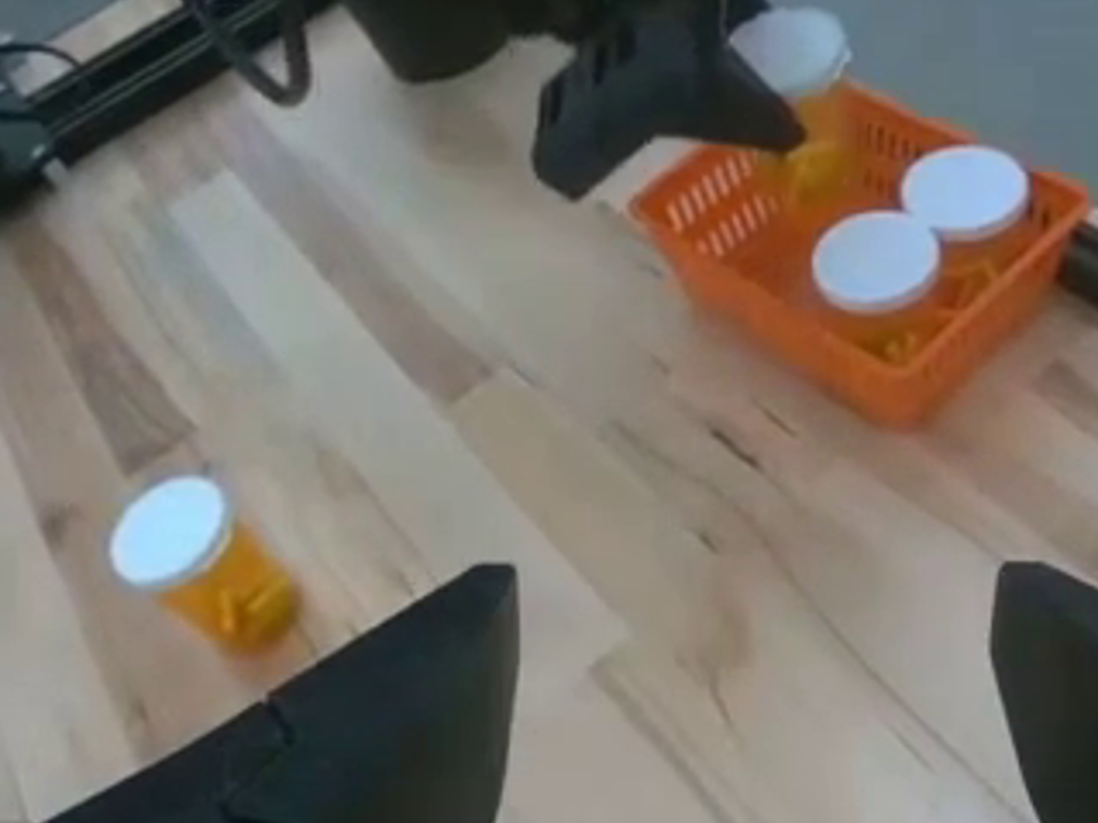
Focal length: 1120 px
If the image is split into two equal columns numbered 0 and 1 from the left, which holds the orange basket at pixel x=727, y=194, column 0 or column 1?
Answer: column 1
Which one, the white cap at pixel x=965, y=187 or the bottle at pixel x=191, y=559, is not the leftmost of the two?
Answer: the white cap
Does moving the white cap at pixel x=965, y=187 rightward, as the camera sees it, eat into the gap between it and the bottle at pixel x=191, y=559?
Answer: no
